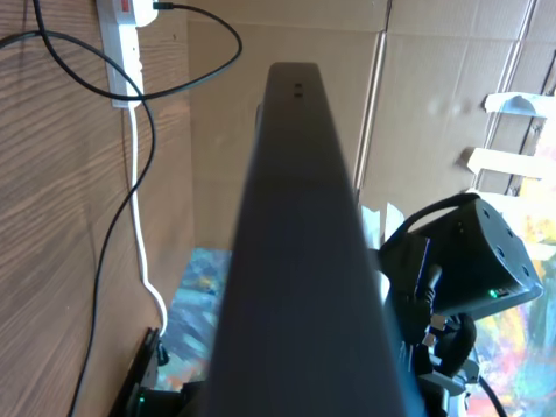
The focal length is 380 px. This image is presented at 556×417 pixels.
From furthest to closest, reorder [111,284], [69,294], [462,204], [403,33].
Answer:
[403,33], [111,284], [69,294], [462,204]

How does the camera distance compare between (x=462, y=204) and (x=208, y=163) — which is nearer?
(x=462, y=204)

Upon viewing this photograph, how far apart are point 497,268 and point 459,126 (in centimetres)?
83.1

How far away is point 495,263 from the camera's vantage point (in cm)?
20.4

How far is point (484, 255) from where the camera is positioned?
0.675 ft

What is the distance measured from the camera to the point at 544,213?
103.5cm

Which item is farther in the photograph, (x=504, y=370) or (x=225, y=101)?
(x=504, y=370)

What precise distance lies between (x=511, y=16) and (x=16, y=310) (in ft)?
3.361

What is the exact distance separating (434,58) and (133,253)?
30.09 inches

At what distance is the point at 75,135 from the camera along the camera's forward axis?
0.401 m

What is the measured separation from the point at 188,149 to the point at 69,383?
2.017 feet

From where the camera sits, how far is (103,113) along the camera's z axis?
0.462 metres

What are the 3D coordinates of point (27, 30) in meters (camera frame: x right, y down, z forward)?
(-0.215, -0.153, 0.316)

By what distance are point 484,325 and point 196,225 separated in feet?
3.120

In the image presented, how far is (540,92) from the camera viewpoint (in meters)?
0.895

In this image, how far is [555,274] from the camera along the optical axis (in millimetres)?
1121

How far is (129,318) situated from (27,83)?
39.3 cm

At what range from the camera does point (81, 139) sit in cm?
41.5

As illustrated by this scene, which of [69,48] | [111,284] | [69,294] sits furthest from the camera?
[111,284]

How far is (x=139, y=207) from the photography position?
60.6 cm

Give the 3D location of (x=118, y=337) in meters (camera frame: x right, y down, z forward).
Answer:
(-0.235, 0.189, 0.548)

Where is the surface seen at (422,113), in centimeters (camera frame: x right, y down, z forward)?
(34.7, -22.8, 92.0)

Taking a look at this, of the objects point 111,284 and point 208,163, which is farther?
point 208,163
